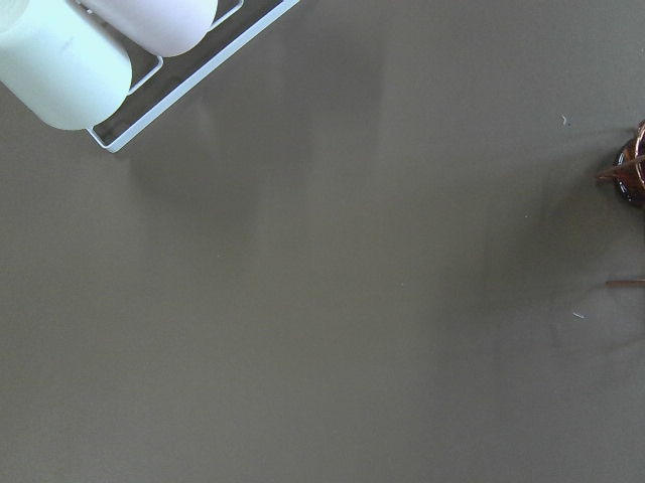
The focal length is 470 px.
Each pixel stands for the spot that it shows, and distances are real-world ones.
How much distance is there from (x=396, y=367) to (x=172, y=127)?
278 mm

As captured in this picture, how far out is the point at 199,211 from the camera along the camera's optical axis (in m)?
0.398

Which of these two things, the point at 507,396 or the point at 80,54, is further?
the point at 507,396

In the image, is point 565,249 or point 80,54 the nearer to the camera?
point 80,54

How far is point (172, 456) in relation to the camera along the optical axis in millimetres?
380

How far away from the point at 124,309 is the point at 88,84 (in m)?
0.185

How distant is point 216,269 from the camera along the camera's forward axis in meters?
0.394

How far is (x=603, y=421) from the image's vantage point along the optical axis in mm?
375

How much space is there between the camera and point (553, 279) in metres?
0.387

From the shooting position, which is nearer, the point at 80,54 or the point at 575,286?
the point at 80,54

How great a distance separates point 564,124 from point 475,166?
85mm

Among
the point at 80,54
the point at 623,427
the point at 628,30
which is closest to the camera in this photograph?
the point at 80,54

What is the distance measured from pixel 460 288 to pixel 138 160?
29.3 cm

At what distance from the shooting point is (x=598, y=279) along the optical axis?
38.6 cm

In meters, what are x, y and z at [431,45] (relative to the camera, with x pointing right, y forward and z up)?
(0.094, 0.407, 0.173)

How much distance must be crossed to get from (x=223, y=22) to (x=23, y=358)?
0.334 m

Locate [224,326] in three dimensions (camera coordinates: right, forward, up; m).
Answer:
(-0.082, 0.389, -0.068)

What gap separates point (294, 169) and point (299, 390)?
0.606 ft

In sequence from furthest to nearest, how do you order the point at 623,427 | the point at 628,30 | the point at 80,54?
the point at 628,30 > the point at 623,427 > the point at 80,54

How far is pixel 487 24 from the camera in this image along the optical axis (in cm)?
40.8

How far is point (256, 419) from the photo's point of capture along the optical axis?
382 millimetres

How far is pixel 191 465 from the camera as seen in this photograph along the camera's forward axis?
37.9 cm

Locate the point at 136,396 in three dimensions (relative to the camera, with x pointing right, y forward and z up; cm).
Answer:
(-15.3, 38.5, -12.6)
